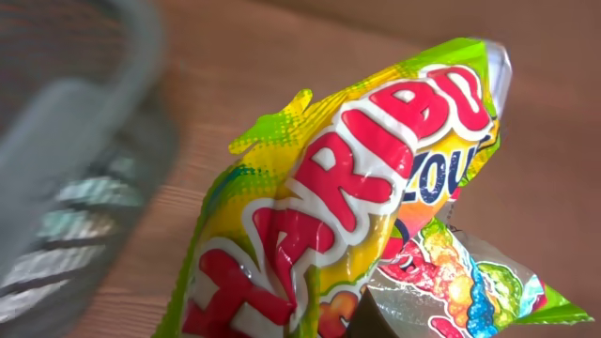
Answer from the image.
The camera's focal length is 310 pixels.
Distance from camera to the spot at pixel <93, 271> minus distance to the candy bag at <358, 178>: what is it?
Answer: 14.0 in
Does the camera see the spot at pixel <91, 56> from a shorter distance than the spot at pixel <391, 153>? True or false?
Answer: false
The spot at pixel <74, 234> is less than 30 in from camera, true? True or false?
Answer: true
does the camera sit more than 8.5 in from the spot at pixel <171, 235>
True or false?
Answer: true
depth from camera for the spot at pixel <105, 89>
Answer: 18.7 in
For this image, determine the depth of the spot at pixel <105, 252>.
Answer: 17.4 in
